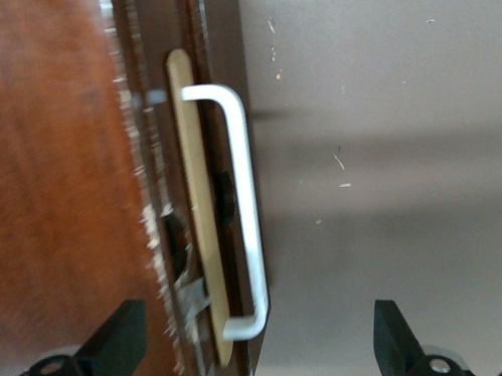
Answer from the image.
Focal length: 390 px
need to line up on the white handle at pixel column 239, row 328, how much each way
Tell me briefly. Just 19 millimeters to the left and 54 millimeters down.
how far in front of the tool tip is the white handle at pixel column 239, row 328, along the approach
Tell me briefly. Around 85 millimeters forward.
